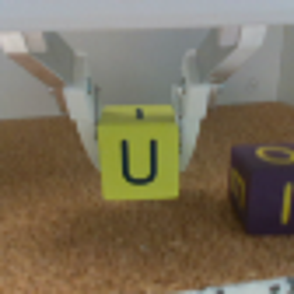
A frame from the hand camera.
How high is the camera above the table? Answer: approximately 9.9 centimeters
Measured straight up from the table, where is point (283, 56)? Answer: approximately 5.3 centimeters
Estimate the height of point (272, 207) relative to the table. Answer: approximately 1.6 centimeters
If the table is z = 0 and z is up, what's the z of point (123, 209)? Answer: approximately 0.0 centimeters
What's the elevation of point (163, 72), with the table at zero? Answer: approximately 3.9 centimeters
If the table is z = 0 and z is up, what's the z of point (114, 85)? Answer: approximately 2.7 centimeters
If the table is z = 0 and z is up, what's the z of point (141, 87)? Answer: approximately 2.3 centimeters
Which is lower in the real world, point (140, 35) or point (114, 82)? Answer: point (114, 82)
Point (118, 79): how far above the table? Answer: approximately 3.3 centimeters
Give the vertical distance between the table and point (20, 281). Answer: approximately 0.0 centimeters
